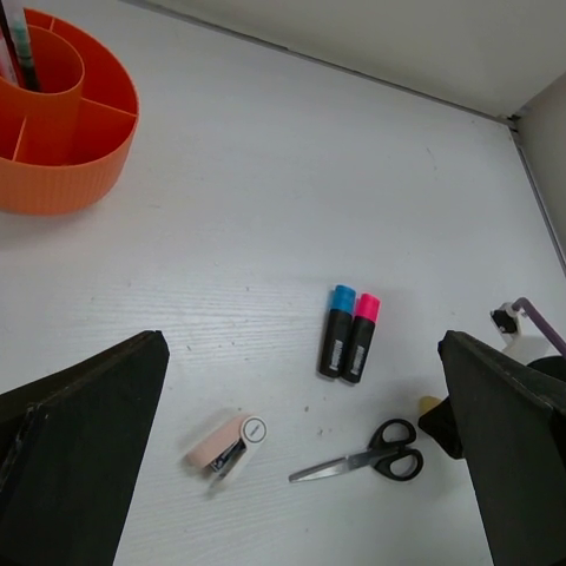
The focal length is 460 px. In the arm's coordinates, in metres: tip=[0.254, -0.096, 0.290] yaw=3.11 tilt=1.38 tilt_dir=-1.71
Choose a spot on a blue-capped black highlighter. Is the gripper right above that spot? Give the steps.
Blue-capped black highlighter: pixel (343, 301)
Going straight down, the gripper lands at: (140, 446)
Error right in the image ≈ 0.190 m
Error up in the image ≈ 0.165 m
Image right, in the arm's axes = (cos(yaw), sin(yaw)) = (cos(3.11), sin(3.11)) = (-1.000, 0.032)
Image up, in the arm's axes = (-sin(yaw), cos(yaw)) = (-0.032, -1.000)
Move = error right · image right + error up · image up = 0.190 · (-1.000, 0.032) + 0.165 · (-0.032, -1.000) = (-0.195, -0.159) m
Target = tip + move = (0.254, -0.096) + (-0.195, -0.159) = (0.059, -0.255) m
Length of the move = √((-0.195)² + (-0.159)²) = 0.252 m
Lined up (within 0.02 m)? 0.252 ≥ 0.02, so no
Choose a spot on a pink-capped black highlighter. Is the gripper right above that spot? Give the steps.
Pink-capped black highlighter: pixel (367, 313)
Going straight down, the gripper lands at: (140, 446)
Error right in the image ≈ 0.221 m
Error up in the image ≈ 0.157 m
Image right, in the arm's axes = (cos(yaw), sin(yaw)) = (cos(3.11), sin(3.11)) = (-1.000, 0.032)
Image up, in the arm's axes = (-sin(yaw), cos(yaw)) = (-0.032, -1.000)
Move = error right · image right + error up · image up = 0.221 · (-1.000, 0.032) + 0.157 · (-0.032, -1.000) = (-0.226, -0.150) m
Target = tip + move = (0.254, -0.096) + (-0.226, -0.150) = (0.028, -0.246) m
Length of the move = √((-0.226)² + (-0.150)²) = 0.271 m
Lined up (within 0.02 m)? 0.271 ≥ 0.02, so no
